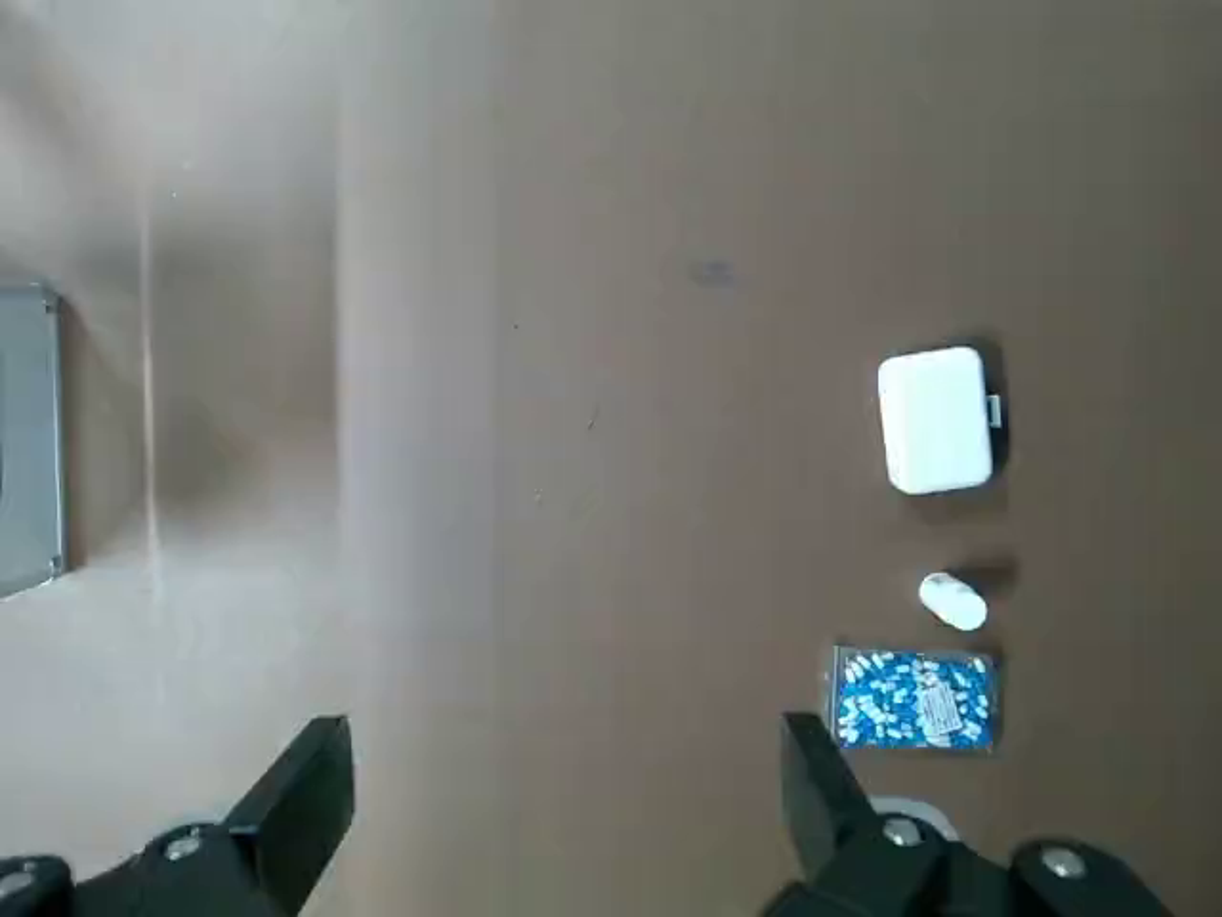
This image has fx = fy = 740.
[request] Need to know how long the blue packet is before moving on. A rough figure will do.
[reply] 6 inches
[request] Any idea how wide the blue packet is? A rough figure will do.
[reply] 3 inches
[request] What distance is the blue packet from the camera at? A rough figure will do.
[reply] 24 inches
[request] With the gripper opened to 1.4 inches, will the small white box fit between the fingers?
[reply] Nope
